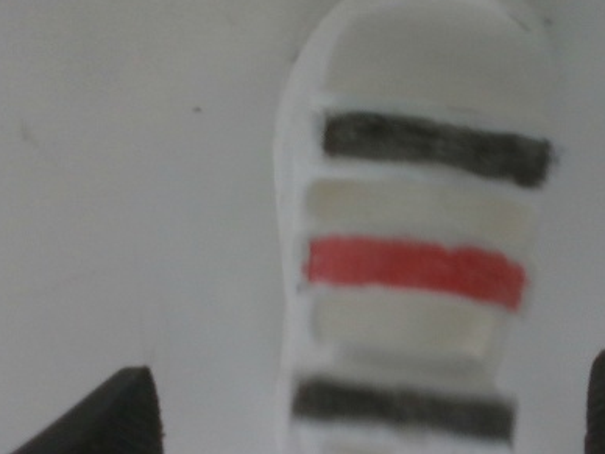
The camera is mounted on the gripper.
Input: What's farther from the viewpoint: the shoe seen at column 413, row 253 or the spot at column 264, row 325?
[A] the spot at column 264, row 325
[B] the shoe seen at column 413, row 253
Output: [A]
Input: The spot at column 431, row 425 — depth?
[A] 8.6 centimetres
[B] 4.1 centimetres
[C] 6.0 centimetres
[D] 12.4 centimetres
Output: [D]
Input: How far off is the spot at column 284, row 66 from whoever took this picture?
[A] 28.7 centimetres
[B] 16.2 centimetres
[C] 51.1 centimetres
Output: [B]
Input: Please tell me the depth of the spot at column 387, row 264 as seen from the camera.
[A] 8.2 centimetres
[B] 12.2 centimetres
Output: [B]
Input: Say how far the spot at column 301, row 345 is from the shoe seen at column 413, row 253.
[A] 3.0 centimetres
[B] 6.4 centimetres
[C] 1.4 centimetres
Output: [A]
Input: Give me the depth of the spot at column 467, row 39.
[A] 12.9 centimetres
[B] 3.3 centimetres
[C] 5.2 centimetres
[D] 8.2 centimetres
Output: [A]
